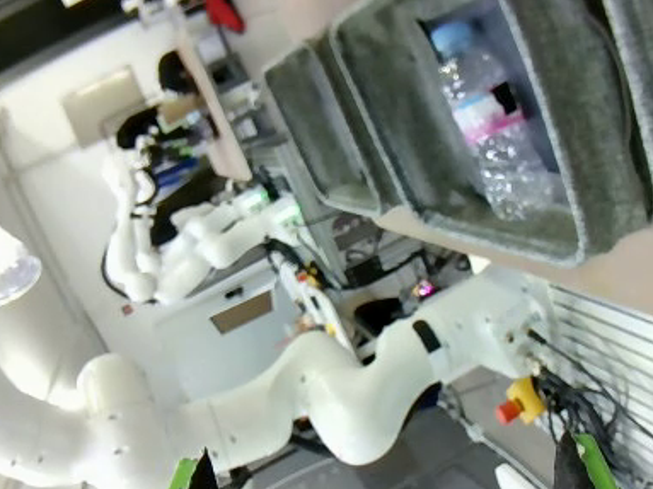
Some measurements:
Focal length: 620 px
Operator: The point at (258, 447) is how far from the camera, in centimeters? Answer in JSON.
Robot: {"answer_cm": 87.4}
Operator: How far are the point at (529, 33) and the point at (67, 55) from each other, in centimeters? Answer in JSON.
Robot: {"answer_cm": 595.2}
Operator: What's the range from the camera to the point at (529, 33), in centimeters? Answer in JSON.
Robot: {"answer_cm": 33.2}
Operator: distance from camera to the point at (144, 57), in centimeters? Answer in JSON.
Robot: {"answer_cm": 554.1}
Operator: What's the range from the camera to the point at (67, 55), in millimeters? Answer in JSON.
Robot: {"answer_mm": 5416}
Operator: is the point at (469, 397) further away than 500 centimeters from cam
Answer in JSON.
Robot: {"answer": false}
